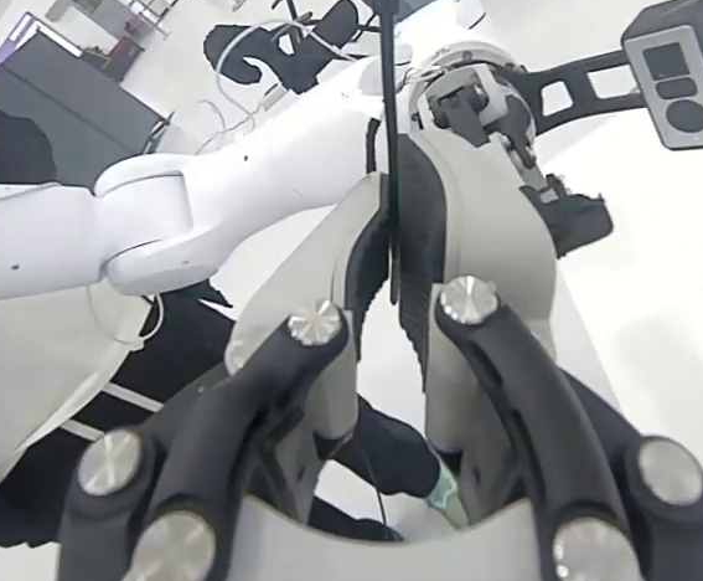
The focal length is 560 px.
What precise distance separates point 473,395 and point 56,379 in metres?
0.738

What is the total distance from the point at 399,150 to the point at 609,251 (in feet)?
1.546

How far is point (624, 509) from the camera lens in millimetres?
69

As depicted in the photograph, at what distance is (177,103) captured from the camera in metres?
4.750

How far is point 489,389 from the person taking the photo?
83mm

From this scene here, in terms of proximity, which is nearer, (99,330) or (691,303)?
(691,303)

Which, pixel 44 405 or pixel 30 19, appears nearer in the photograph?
pixel 44 405

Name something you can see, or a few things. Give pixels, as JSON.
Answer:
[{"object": "zip tie", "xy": [388, 88]}]

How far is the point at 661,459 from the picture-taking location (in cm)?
7.5

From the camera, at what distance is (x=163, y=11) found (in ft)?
19.186

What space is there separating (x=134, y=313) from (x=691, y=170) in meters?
0.673

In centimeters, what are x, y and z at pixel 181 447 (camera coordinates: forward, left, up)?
(7.8, 2.1, -1.9)

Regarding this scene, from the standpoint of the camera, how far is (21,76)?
4.070 m

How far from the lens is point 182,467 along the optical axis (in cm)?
7.6

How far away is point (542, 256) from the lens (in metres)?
0.097

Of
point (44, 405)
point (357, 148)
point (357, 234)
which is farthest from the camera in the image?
point (44, 405)

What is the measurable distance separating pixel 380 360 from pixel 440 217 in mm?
1665

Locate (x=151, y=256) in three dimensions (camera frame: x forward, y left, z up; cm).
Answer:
(48.8, 16.8, 3.5)
